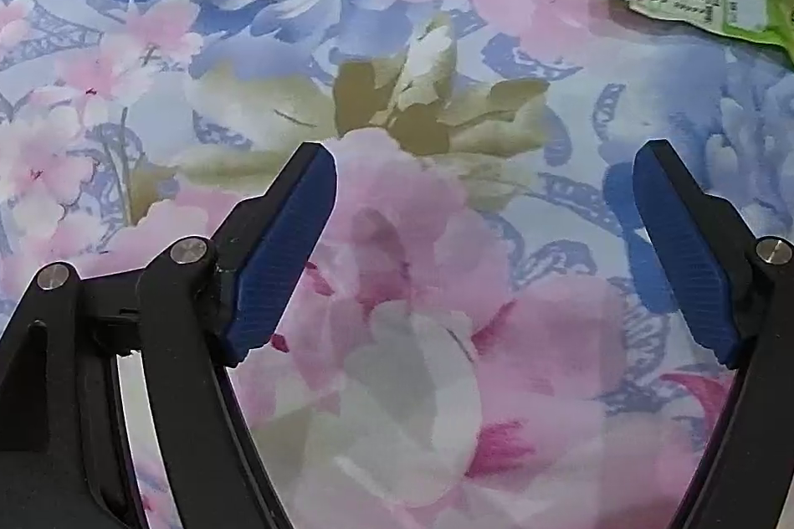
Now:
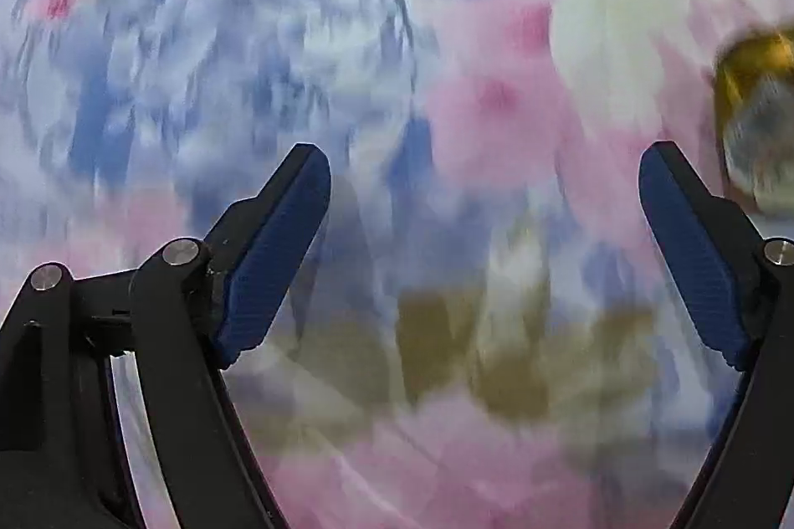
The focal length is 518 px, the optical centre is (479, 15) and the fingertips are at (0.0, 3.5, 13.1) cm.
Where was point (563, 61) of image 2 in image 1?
out of view
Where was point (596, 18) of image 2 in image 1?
out of view
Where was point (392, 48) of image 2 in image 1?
out of view
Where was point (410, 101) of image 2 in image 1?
out of view
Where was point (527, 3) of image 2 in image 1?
out of view
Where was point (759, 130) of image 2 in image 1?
out of view
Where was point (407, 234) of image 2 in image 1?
[350, 21]
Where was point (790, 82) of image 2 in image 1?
out of view
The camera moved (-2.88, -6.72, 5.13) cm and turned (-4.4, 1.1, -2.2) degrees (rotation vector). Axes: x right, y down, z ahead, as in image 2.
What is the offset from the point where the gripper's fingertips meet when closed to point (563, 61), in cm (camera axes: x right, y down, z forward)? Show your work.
Same point in image 1: out of view, so can't triangulate
Depth by eye ≈ 15.7 cm
Right of the camera = (x - centre x) * depth / focal length = (563 - 479) * 15.7 / 518 = 2.5 cm
Down from the camera = (y - centre y) * depth / focal length = (61 - 15) * 15.7 / 518 = 1.4 cm
Offset = (right, down, depth) - fingertips = (2.5, 1.4, 15.7) - (0.0, 3.5, 13.1) = (2.5, -2.1, 2.6) cm
If I closed now, would that point be between the fingertips? no
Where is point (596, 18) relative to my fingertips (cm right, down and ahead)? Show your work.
Same point in image 1: out of view, so can't triangulate
Depth by eye ≈ 16.8 cm
Right of the camera = (x - centre x) * depth / focal length = (596 - 479) * 16.8 / 518 = 3.8 cm
Down from the camera = (y - centre y) * depth / focal length = (18 - 15) * 16.8 / 518 = 0.1 cm
Offset = (right, down, depth) - fingertips = (3.8, 0.1, 16.8) - (0.0, 3.5, 13.1) = (3.8, -3.4, 3.7) cm
If I closed now, would that point be between the fingertips? no
